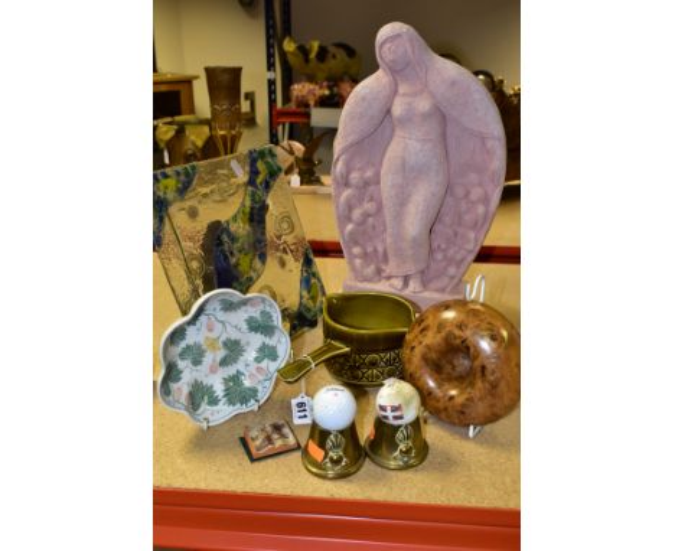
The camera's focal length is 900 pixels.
How much distance separates the camera from the leaf patterned dish near (222,356)? Report lengths in inches. No need to be exact. Answer in JSON.
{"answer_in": 43}
Which of these two is further from the camera: the lilac stone sculpture near (416,170), the turned wooden bowl near (463,362)? Answer in JSON.
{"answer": "lilac stone sculpture"}
From this vantage point, how far off is pixel (459,212)? Report lengths in inches. No need to be exact. Answer in JSON.
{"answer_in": 49}
Roughly how far is pixel (390,90) from the turned wooden bowl near (463,362) in the actual scene? Report lengths in inches. No need to be exact. Answer in JSON.
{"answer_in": 15}
I'd like the distance from the camera to pixel (364,306). Report lengths in inches. No need to be exact. Answer in JSON.
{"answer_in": 47}
